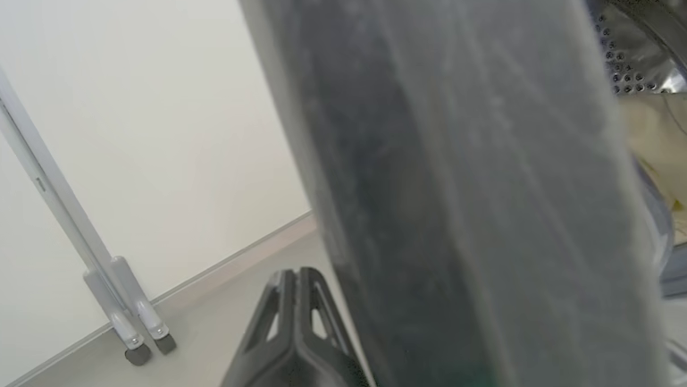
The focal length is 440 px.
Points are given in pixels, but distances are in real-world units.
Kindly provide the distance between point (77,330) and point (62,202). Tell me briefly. About 12.6 in apart.
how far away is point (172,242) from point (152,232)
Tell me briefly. Roughly 2.3 in in a straight line.
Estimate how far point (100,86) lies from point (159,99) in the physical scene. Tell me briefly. Close to 5.3 in.
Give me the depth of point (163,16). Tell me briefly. Somewhere near 42.2 in.
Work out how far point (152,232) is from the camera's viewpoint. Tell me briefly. 39.2 in, roughly.
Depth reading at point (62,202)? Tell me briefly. Its depth is about 38.8 in.
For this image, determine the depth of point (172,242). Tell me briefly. Point (172,242) sits about 38.9 in away.
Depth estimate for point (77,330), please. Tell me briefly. I'd estimate 39.4 in.
